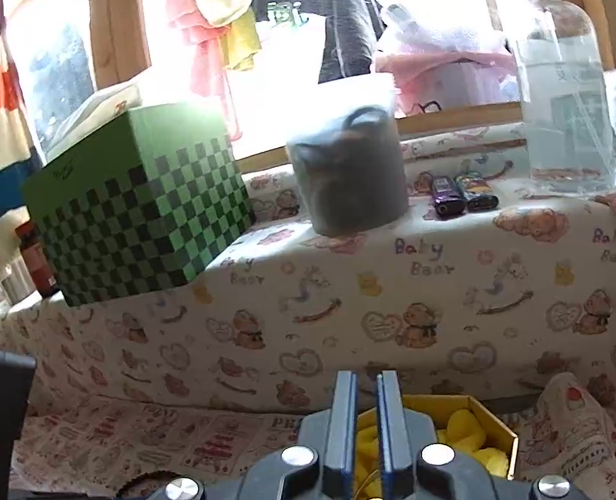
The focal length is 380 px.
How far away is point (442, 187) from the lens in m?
0.271

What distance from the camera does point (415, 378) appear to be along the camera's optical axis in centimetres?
26.5

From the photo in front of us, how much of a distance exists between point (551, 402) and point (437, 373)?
9.0cm

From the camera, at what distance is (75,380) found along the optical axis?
42.3cm

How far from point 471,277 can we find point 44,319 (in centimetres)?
48.1

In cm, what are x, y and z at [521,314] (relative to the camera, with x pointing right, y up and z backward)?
(14.3, -4.2, -22.2)

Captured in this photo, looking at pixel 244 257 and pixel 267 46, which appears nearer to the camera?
pixel 244 257

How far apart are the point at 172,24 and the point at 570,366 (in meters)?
0.811

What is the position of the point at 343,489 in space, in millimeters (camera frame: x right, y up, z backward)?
(6, -51, -68)

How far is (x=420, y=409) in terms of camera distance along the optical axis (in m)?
0.225

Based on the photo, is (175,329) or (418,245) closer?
(418,245)

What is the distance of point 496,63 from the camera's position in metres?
0.350

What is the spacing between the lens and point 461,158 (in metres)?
0.305

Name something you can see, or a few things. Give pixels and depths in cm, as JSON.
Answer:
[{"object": "yellow-lined octagonal box", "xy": [482, 441], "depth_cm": 18.9}]

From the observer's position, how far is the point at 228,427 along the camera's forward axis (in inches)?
12.29

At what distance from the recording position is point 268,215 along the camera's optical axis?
1.222 ft

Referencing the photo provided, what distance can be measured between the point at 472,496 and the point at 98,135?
11.28 inches

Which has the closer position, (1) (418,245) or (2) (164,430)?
(1) (418,245)
